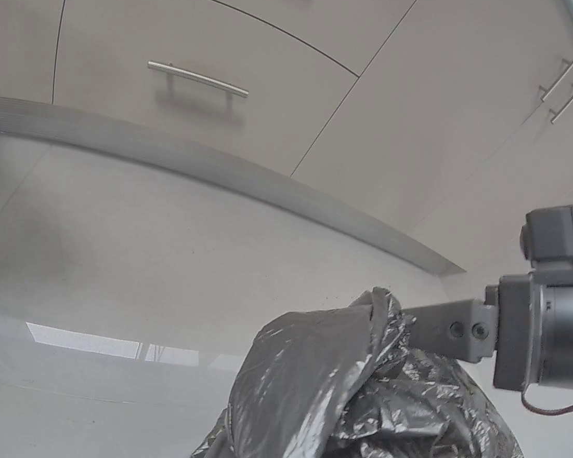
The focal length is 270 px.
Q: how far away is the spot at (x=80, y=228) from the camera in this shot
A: Approximately 0.344 m.
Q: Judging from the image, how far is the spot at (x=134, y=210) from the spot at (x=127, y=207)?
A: ~0.014 m
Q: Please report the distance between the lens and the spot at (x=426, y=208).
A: Close to 0.661 m.
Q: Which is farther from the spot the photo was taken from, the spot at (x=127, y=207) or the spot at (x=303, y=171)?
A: The spot at (x=303, y=171), it's more distant.
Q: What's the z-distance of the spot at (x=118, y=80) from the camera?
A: It's roughly 0.358 m from the lens.
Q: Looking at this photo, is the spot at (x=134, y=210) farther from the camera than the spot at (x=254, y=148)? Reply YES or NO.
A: NO
